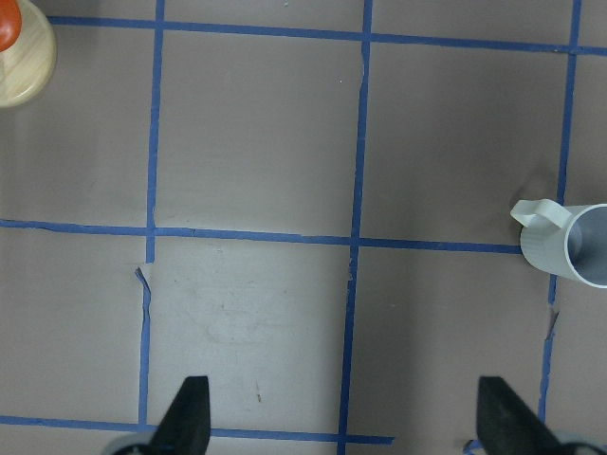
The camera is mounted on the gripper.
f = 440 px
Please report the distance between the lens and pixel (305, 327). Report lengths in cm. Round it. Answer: 53 cm.
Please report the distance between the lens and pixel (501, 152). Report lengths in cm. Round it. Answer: 52 cm.
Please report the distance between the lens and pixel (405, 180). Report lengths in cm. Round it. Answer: 52 cm.
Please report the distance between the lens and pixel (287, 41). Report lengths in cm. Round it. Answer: 51 cm.
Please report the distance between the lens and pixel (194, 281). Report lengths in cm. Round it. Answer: 52 cm.
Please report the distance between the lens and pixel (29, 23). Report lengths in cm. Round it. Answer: 48 cm.
